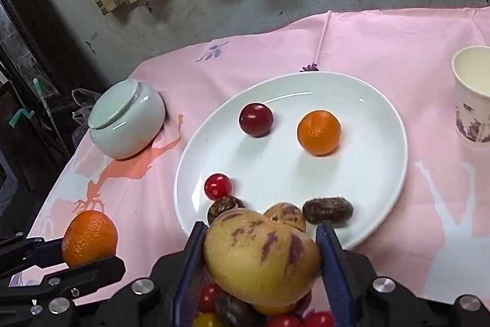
> Switching sharp focus from the yellow purple-streaked melon located at 260,265 to the orange located at 88,240, should the focus distance move farther or nearer?
farther
> Reading the picture downward from its upper edge, which comes last, the red tomato located at 218,185 or the orange located at 88,240?
the orange
> Which side of the orange located at 88,240 would you tap to send it away from the middle of the picture, right or left?
right
> Is the claim 'the orange located at 88,240 is nearer the camera than the red tomato located at 218,185' true?
yes
> Sweeping your eyes across this photo in one direction, from which side, left or right, should you start so that the red tomato located at 218,185 is seen before the orange located at 88,240?
right
> In a horizontally flipped, selfie-style version of this photo, is the plate located at 366,185 on the right or left?
left
